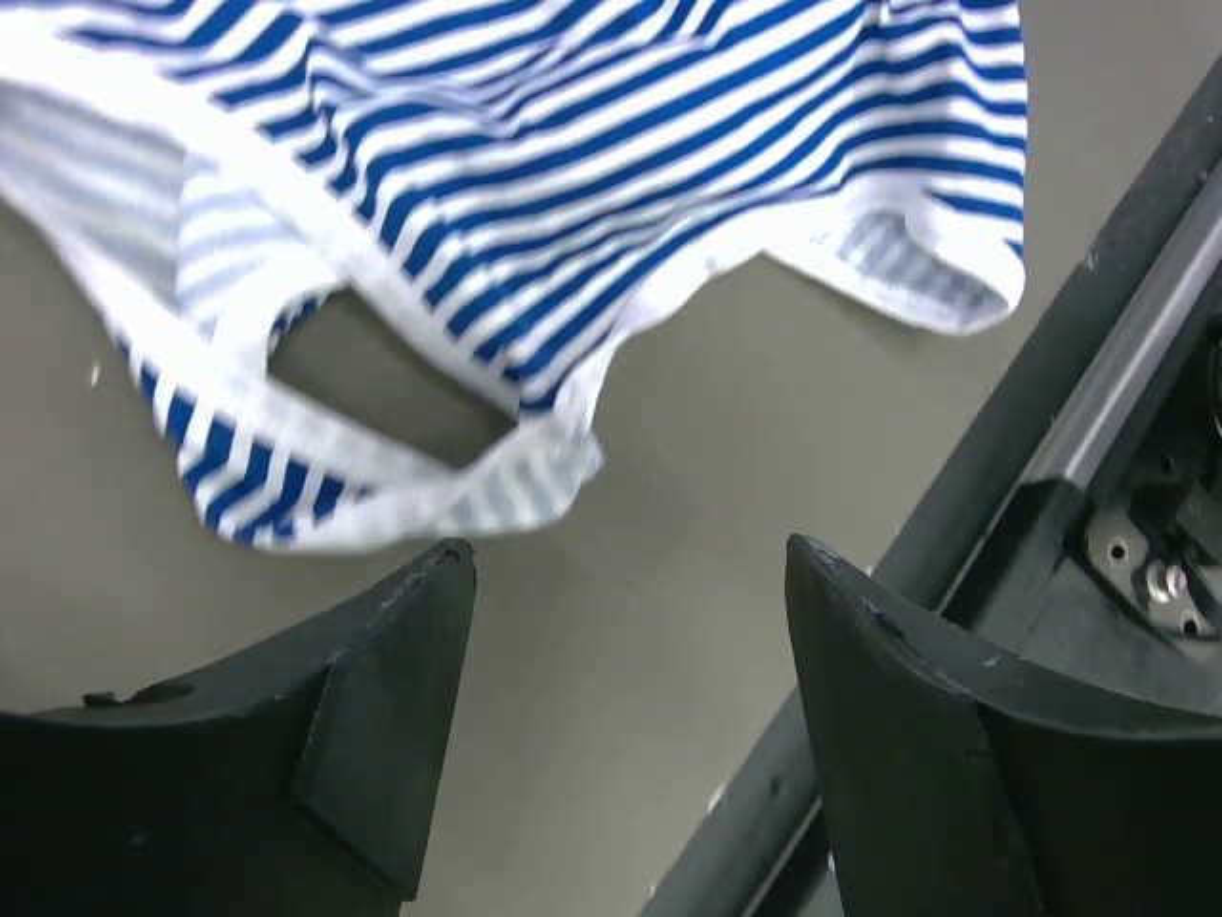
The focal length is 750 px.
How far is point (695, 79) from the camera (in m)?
0.19
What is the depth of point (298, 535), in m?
0.17
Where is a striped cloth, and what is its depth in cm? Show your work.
Pixel: (527, 176)
Edge pixels: (75, 276), (1022, 276)
Size in the image = 1022 − 75 = 947 px
Real size ≈ 24.0 cm
Depth = focal length × real size / size in the image = 750 × 24.0 / 947 = 19.0 cm
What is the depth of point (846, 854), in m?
0.11
